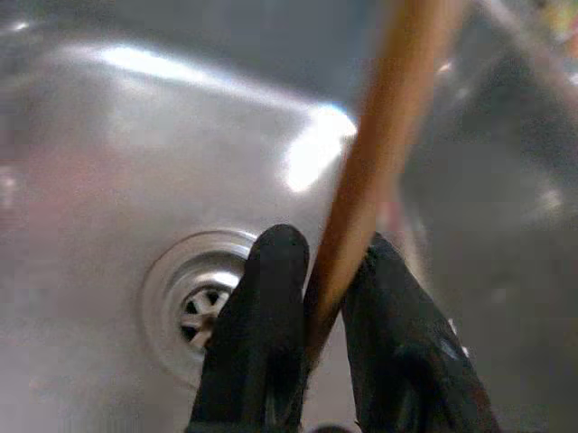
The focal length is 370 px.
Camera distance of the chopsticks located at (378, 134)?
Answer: 6.3 cm.
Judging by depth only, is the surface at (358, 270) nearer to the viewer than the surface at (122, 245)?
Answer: Yes.
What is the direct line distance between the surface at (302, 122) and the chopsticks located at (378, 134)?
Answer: 25.0 cm.
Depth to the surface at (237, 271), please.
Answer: 25.0 cm.
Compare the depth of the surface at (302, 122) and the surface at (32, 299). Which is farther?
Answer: The surface at (302, 122).
